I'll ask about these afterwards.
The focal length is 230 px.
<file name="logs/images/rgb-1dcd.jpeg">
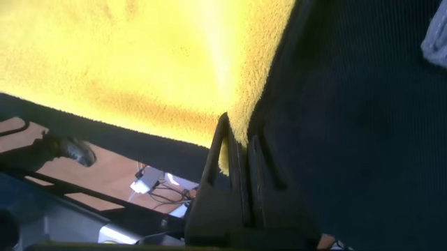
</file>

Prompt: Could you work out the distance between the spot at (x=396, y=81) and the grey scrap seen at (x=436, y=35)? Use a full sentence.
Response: The real-world distance between the spot at (x=396, y=81) and the grey scrap seen at (x=436, y=35) is approximately 3.4 centimeters.

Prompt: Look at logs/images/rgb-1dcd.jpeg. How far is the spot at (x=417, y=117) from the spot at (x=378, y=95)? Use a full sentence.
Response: Going straight from the spot at (x=417, y=117) to the spot at (x=378, y=95) covers 3.4 centimeters.

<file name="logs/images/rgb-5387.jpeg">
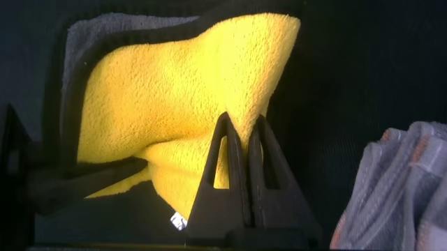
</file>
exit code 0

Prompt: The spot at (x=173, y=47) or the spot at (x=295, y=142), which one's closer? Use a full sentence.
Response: Weighing the spot at (x=295, y=142) against the spot at (x=173, y=47) for camera distance, the nearer is the spot at (x=173, y=47).

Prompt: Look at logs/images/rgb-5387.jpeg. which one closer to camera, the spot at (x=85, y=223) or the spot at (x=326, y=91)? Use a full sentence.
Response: For the spot at (x=85, y=223) versus the spot at (x=326, y=91), closer to the camera is the spot at (x=326, y=91).

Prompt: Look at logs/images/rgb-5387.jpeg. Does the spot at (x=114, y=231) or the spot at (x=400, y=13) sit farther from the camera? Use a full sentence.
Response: Between the spot at (x=114, y=231) and the spot at (x=400, y=13), the greater distance from the camera belongs to the spot at (x=114, y=231).

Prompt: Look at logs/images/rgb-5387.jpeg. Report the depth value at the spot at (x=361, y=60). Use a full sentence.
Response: The distance from the camera to the spot at (x=361, y=60) is 15.7 centimeters.

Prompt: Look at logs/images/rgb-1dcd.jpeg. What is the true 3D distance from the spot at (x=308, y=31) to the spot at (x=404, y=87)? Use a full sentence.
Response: Taking depth into account, the spot at (x=308, y=31) and the spot at (x=404, y=87) are 7.8 centimeters apart.

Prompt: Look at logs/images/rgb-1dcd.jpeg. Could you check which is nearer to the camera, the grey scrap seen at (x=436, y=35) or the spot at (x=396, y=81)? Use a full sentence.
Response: Between the grey scrap seen at (x=436, y=35) and the spot at (x=396, y=81), the one more in the foreground is the grey scrap seen at (x=436, y=35).

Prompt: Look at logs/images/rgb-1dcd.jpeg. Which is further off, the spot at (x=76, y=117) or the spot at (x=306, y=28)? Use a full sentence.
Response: Of the pair the spot at (x=76, y=117) and the spot at (x=306, y=28), the one farther out is the spot at (x=76, y=117).

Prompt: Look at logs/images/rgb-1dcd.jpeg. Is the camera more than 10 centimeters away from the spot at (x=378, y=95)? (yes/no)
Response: yes

